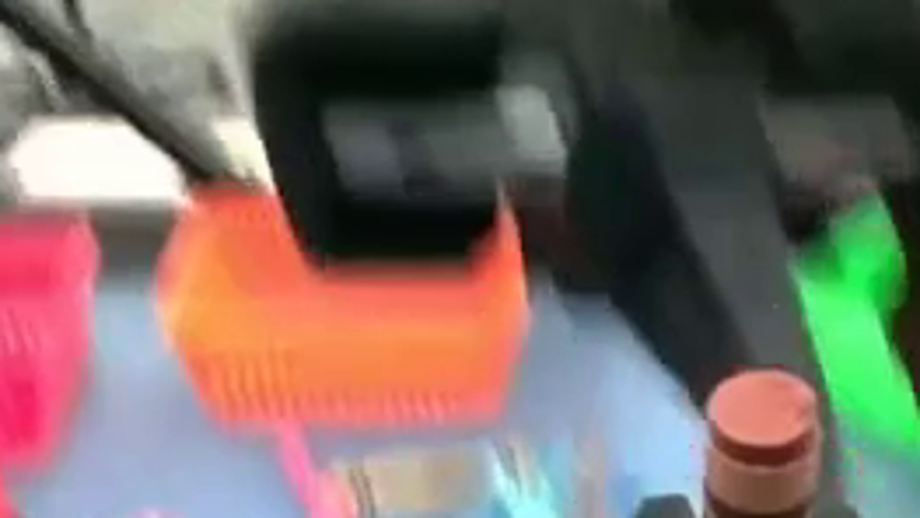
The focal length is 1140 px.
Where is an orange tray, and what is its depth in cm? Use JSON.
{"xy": [372, 344], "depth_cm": 49.0}
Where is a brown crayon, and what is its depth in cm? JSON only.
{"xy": [760, 460], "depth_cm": 8.5}
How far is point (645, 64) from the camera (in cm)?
18.2
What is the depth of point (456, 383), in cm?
51.2
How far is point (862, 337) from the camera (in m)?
0.495
